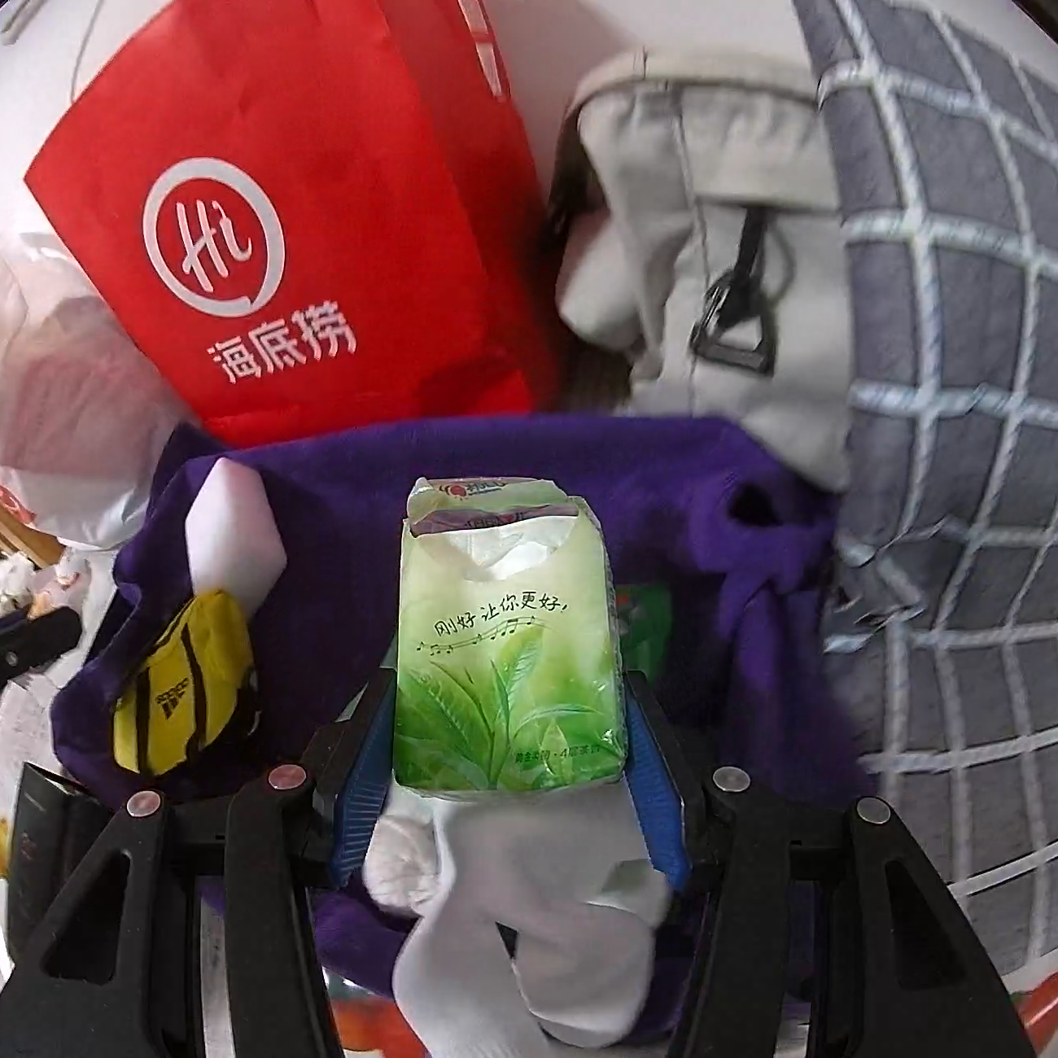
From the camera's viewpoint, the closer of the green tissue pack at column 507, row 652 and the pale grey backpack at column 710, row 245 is the green tissue pack.
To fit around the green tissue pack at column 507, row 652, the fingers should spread 50 mm.
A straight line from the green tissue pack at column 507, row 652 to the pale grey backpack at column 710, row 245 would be 154 mm long.
